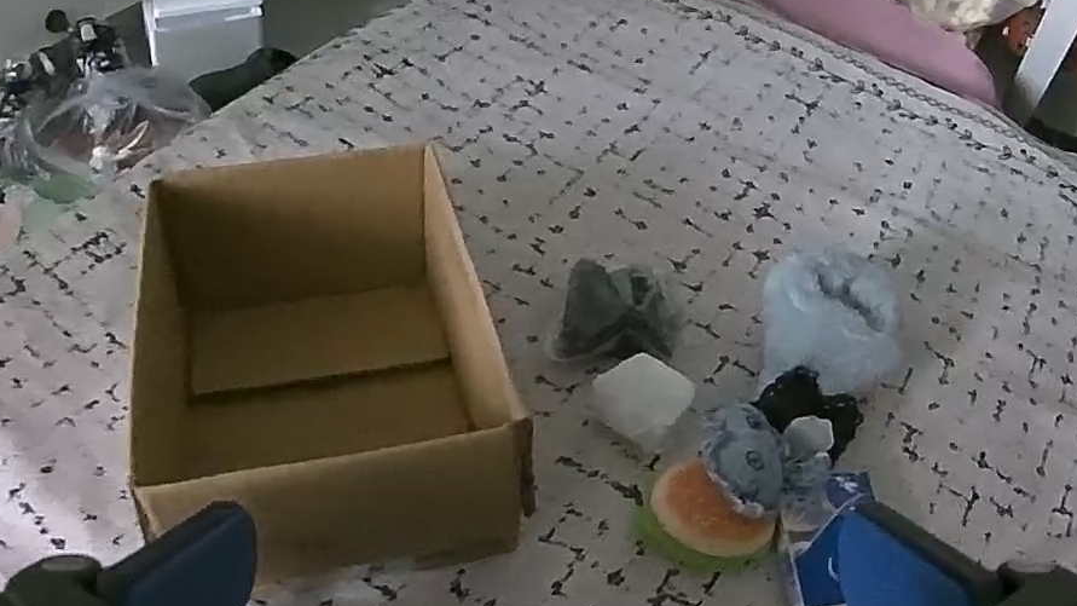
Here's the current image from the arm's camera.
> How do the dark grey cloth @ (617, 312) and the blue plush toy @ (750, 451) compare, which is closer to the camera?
the blue plush toy
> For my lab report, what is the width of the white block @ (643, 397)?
4.4 cm
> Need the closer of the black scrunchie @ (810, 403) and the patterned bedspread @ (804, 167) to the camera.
the black scrunchie
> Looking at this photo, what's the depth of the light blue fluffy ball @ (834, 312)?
43.8 cm
